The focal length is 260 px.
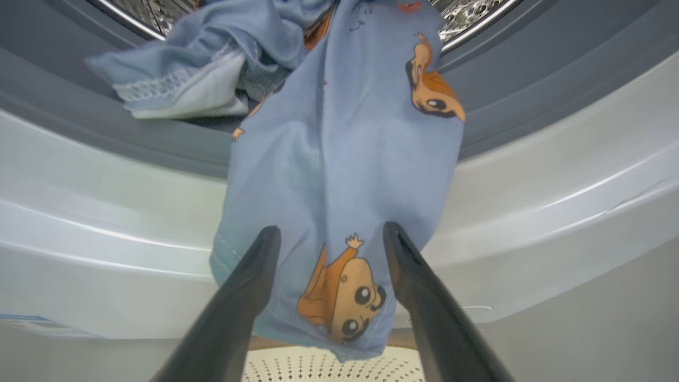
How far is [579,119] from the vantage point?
0.362 ft

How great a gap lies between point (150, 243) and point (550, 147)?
22.4cm

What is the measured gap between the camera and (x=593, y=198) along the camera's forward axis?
0.463ft

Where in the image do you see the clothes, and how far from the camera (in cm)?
(339, 158), 9.5 cm

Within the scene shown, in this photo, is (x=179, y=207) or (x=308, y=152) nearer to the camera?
(x=308, y=152)

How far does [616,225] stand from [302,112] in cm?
20.2

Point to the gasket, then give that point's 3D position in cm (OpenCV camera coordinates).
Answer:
[530, 64], at (8.7, -5.5, 11.3)

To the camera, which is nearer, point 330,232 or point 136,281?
point 330,232

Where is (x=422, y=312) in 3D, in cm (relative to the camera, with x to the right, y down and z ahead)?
(2.3, 3.4, 6.9)

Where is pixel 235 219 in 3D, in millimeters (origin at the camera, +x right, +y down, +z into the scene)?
(-39, 13, 100)

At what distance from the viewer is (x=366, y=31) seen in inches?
4.55

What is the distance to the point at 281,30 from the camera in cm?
11.2

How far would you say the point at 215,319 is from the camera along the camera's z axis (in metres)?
0.063

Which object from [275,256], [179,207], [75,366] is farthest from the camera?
[75,366]

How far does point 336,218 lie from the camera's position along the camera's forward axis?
9.4 cm

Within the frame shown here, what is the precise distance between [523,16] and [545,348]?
1.545ft

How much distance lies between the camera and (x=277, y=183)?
9.8 cm

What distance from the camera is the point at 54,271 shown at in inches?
5.62

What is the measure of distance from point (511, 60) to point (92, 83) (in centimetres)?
19.0
